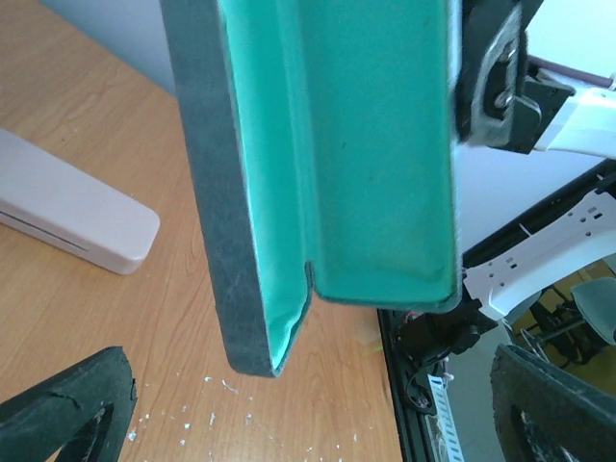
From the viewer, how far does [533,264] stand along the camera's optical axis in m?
0.45

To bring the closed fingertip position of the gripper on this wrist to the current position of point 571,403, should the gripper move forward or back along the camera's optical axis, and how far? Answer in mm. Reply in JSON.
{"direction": "back", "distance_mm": 30}

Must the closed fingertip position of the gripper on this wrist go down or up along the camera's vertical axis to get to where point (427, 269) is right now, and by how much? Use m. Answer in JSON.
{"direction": "up", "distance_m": 0.019}

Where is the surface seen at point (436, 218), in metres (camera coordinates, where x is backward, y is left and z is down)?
(-0.147, -0.051, -0.006)

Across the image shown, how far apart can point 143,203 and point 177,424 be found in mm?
236

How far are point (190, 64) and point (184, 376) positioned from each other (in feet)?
0.97

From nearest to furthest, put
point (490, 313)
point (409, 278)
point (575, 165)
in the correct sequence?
1. point (409, 278)
2. point (490, 313)
3. point (575, 165)

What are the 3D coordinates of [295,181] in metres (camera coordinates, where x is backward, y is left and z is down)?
(-0.158, 0.004, -0.021)

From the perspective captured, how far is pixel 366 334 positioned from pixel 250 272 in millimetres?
477

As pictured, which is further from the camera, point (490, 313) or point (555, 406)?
point (490, 313)

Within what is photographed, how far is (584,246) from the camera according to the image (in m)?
0.42

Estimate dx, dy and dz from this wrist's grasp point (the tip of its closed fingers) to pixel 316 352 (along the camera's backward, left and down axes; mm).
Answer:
(-367, -12, 113)

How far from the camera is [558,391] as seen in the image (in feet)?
0.22

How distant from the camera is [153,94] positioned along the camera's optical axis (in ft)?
1.86

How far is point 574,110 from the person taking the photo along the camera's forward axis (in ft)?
0.96

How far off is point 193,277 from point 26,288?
152 mm

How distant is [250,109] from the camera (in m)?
0.13

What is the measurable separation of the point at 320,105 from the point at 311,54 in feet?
0.06

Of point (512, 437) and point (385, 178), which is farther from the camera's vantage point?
point (385, 178)

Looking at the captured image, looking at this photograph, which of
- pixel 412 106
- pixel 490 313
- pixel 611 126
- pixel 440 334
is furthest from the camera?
pixel 440 334

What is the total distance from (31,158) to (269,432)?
324 mm

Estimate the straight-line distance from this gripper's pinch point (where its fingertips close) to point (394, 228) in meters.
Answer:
0.08

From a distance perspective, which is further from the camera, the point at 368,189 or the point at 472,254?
the point at 472,254

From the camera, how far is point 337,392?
1.461 ft

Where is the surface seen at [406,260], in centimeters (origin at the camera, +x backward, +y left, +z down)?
(-15.7, -4.2, 1.2)

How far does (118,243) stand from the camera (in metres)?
0.33

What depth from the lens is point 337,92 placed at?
142 mm
